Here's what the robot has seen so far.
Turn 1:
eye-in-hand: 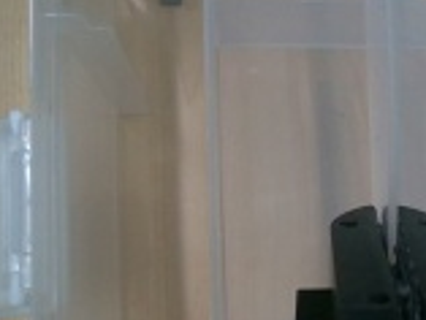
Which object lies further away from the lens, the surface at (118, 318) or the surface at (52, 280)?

the surface at (118, 318)

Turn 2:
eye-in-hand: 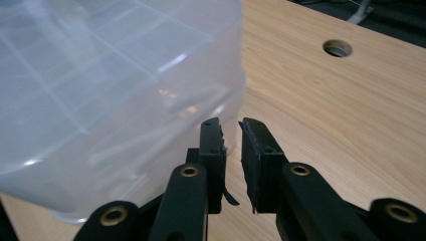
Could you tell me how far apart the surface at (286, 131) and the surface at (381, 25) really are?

roughly 160.6cm

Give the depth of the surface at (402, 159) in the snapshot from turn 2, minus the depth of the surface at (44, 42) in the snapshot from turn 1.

5.0cm

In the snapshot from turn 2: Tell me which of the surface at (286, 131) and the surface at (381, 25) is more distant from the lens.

the surface at (381, 25)

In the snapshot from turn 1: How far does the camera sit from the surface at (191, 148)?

roughly 30.2cm

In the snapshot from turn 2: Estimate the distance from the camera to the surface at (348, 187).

roughly 25.0cm

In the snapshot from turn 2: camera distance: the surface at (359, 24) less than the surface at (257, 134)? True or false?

false

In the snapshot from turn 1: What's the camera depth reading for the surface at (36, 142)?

roughly 20.5cm

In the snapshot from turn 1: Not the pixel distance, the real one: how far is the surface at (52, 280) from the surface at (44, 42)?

roughly 7.9cm

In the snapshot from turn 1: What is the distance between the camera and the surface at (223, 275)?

roughly 28.6cm

